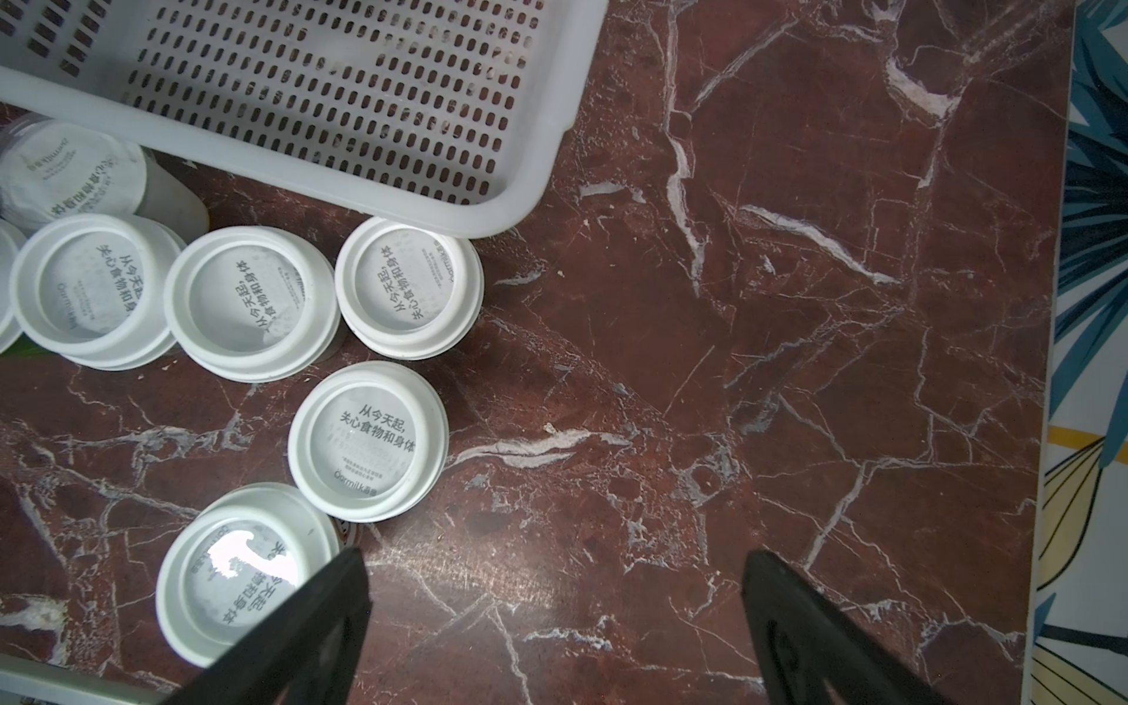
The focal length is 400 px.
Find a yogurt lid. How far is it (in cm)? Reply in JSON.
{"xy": [370, 429], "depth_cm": 19.4}
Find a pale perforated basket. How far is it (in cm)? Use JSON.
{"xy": [401, 108], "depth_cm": 28.0}
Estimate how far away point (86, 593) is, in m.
0.24
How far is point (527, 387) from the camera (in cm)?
27.1
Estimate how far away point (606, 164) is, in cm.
29.3
